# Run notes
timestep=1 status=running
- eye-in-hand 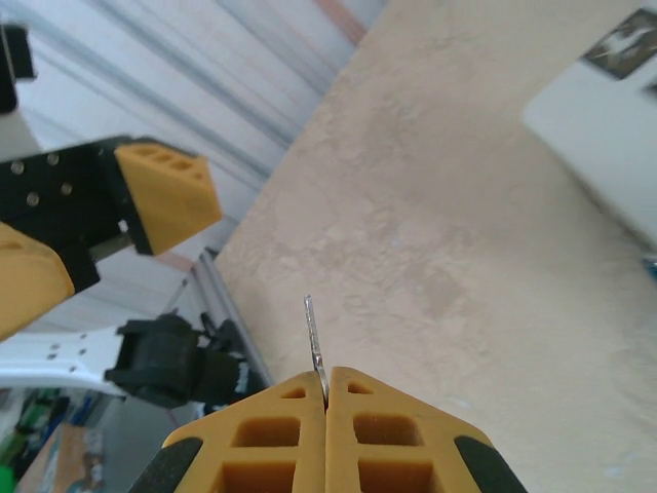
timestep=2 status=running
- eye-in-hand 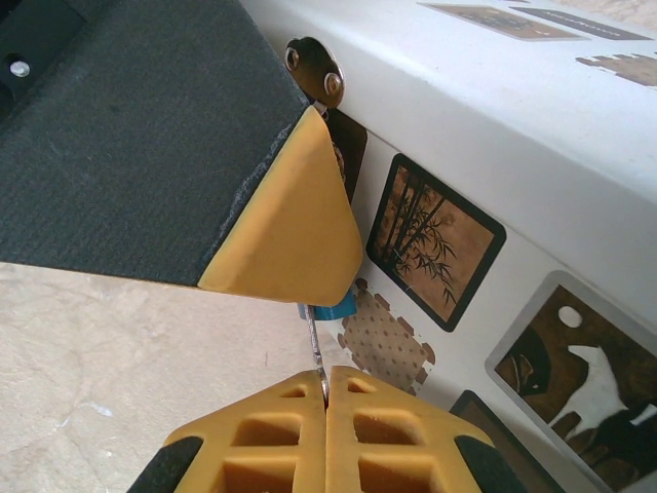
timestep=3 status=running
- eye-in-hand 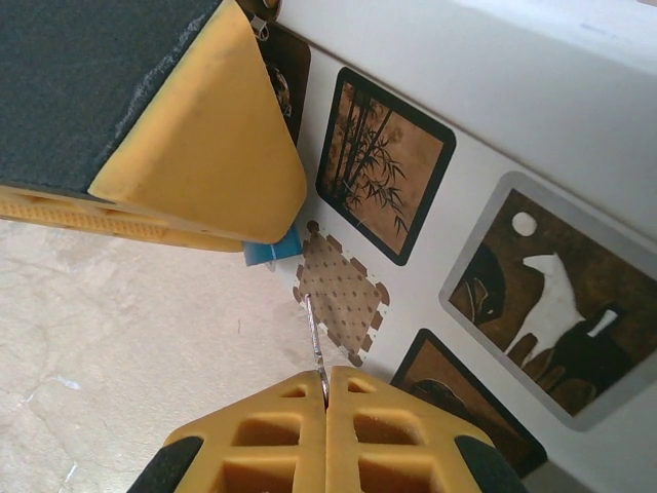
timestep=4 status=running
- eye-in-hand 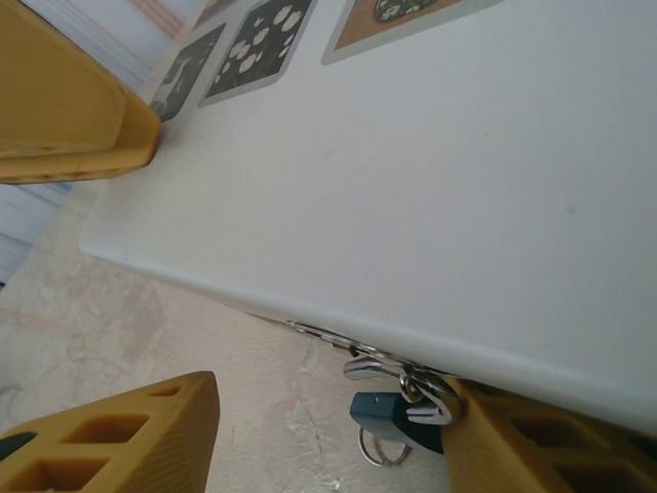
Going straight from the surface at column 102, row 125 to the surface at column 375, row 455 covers 11.9 centimetres.
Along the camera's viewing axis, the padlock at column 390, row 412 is 9.5 centimetres out.
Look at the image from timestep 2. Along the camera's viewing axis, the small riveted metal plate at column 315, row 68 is 8.6 centimetres out.
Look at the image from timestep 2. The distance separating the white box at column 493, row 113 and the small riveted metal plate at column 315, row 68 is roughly 4.2 centimetres.
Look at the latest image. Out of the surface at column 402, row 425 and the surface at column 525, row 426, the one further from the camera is the surface at column 402, row 425.
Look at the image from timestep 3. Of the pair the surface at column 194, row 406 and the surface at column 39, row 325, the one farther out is the surface at column 39, row 325.
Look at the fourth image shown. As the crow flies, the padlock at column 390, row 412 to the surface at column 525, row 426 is 3.1 centimetres.
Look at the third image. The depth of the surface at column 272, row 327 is 19.1 centimetres.
